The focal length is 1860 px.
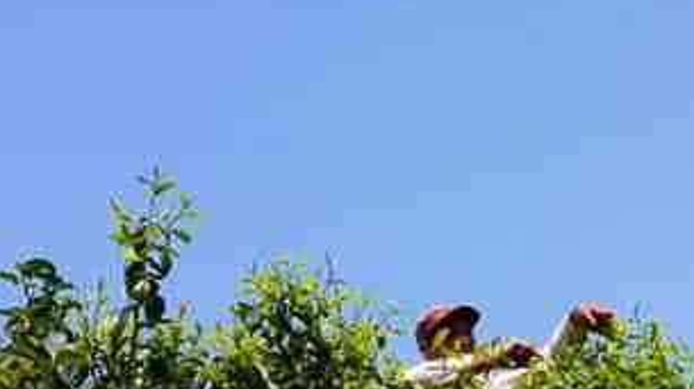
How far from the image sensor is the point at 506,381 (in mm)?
8689

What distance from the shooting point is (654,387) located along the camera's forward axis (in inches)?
318

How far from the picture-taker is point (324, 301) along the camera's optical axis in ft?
27.5

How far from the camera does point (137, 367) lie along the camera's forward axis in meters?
8.18

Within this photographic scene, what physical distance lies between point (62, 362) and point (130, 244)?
59cm

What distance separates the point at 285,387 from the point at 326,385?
181mm

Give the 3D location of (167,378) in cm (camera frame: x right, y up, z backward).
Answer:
(-78, -80, -813)

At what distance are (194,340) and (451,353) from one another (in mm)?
1215

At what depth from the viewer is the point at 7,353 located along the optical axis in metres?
8.15

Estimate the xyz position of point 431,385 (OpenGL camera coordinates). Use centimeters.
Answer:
(38, -88, -847)

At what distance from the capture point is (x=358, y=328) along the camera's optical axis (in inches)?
327

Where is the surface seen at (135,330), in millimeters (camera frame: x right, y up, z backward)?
(-925, -600, -8204)

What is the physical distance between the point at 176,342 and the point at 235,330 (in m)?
0.28

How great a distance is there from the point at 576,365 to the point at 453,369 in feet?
1.92

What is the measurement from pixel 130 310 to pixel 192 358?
0.34 meters

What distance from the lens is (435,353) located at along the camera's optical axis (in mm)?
9041

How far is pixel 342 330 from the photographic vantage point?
831 cm

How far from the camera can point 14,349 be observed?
26.6ft
